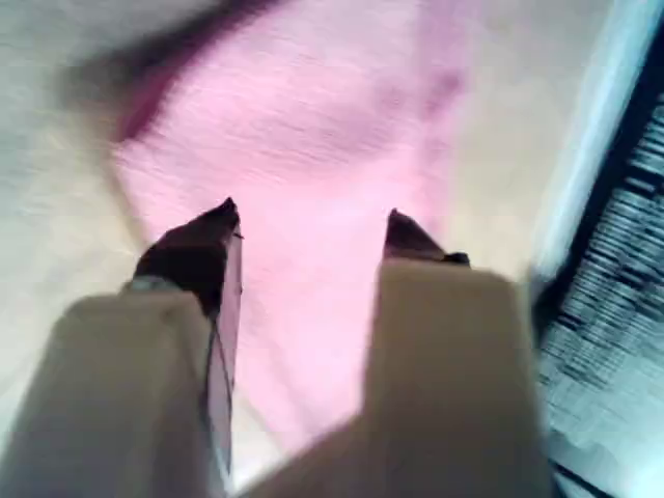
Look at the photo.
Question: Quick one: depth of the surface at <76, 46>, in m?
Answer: Around 0.110m

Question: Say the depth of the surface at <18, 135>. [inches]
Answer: Around 4.4in

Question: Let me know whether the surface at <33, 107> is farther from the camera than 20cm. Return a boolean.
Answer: False

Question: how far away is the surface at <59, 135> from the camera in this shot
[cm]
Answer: Around 11.8cm

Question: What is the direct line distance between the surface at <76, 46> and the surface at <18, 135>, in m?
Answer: Around 0.022m

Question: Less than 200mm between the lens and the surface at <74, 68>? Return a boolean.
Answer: True

